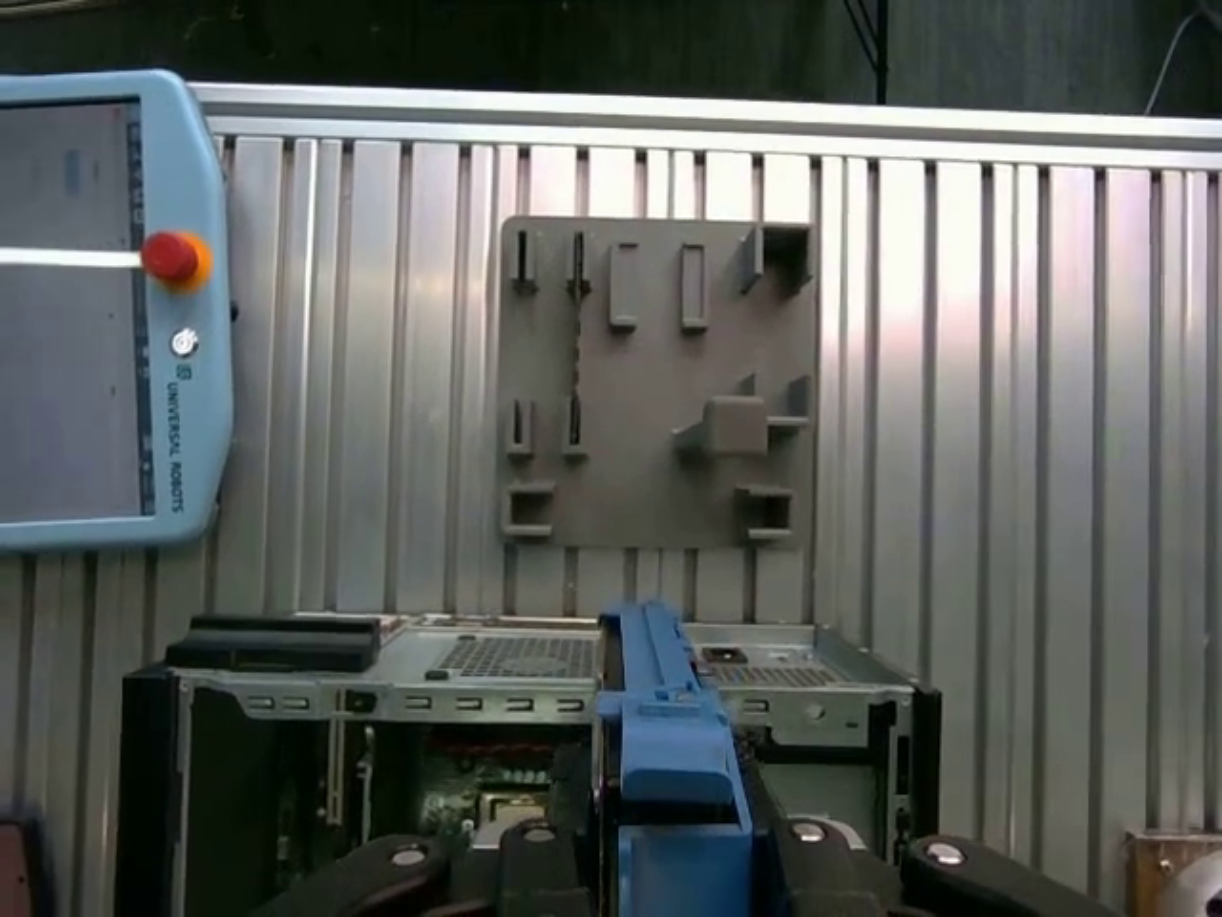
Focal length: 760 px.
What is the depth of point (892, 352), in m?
0.51
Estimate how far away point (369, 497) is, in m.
0.50
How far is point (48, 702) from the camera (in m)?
0.49
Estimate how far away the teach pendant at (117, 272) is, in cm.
46.7
